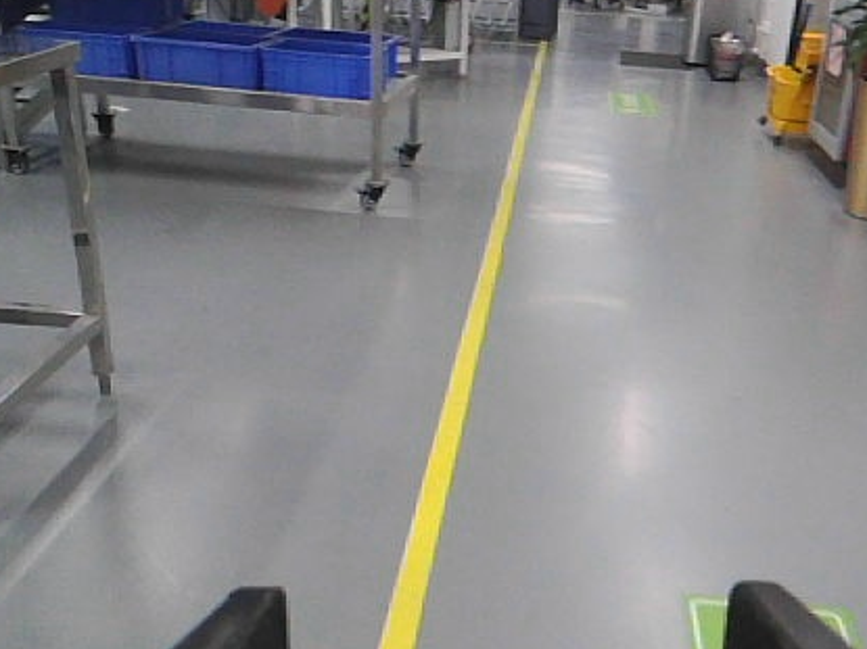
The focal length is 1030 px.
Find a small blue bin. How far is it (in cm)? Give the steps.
Pixel: (195, 51)
Endpoints: (136, 47), (260, 58)
Size in pixels = sqrt((260 - 136)**2 + (58 - 47)**2) = 124 px
True size ~ 48.3 cm
Distance from the camera = focal length * true size / size in pixels = 1030 * 48.3 / 124 = 401.2 cm
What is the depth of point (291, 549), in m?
1.935
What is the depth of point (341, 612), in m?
1.780
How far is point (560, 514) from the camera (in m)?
2.115
